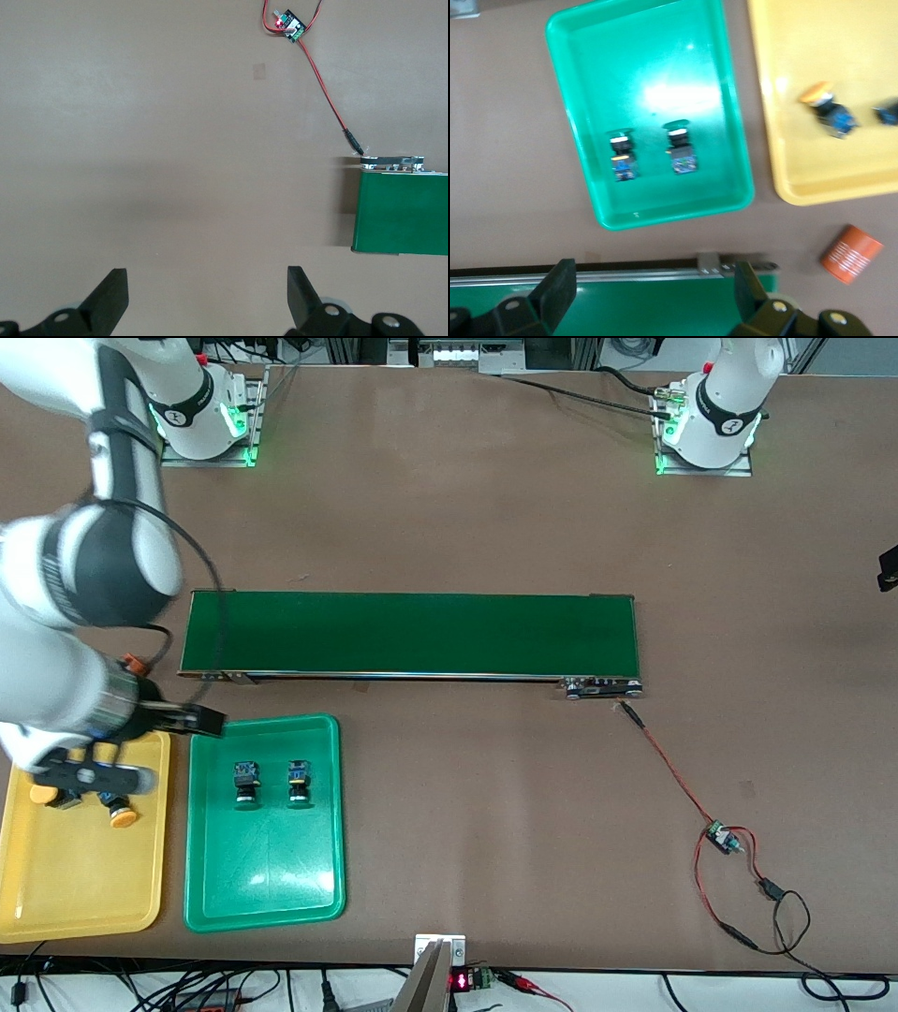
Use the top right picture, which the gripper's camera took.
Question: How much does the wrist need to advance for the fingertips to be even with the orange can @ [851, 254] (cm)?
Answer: approximately 22.3 cm

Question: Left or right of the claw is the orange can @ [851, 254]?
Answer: right

